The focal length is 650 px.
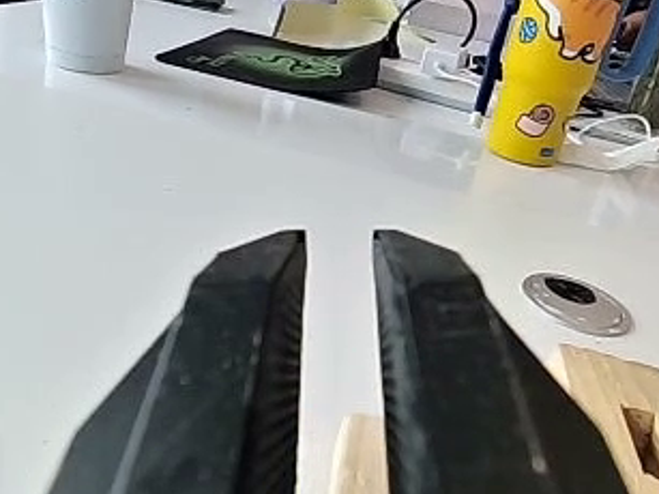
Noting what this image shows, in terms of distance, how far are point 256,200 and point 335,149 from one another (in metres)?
0.139

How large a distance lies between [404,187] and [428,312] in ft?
1.329

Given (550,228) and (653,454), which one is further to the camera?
(550,228)

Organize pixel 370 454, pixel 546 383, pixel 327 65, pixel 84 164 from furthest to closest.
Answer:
pixel 327 65, pixel 84 164, pixel 370 454, pixel 546 383

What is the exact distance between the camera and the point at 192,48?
2.459ft

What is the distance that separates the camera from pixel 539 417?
0.063m

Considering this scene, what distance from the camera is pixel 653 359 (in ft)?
1.066

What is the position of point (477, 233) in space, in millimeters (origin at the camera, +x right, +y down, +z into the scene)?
(97, -9, 424)

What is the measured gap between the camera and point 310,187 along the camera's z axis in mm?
437

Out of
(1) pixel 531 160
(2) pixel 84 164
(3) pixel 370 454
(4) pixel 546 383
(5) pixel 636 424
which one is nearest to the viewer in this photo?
(4) pixel 546 383

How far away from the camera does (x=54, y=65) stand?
0.571 meters

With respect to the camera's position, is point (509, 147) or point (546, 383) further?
point (509, 147)

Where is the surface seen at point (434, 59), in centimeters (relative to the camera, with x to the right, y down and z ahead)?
(12.5, -22.2, 75.4)

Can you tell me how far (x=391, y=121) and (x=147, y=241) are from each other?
1.185 feet

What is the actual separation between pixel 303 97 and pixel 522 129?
0.219 metres

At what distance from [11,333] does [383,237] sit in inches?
8.09

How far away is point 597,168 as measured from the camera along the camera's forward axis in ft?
2.053

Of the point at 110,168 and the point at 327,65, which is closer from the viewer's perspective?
the point at 110,168

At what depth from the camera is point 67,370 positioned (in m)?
0.237

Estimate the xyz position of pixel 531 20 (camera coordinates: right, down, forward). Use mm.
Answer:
(176, -197, 553)

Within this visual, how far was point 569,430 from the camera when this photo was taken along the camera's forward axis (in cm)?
6.2

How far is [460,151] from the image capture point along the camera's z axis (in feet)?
1.917

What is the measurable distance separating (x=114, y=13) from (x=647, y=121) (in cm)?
65.8
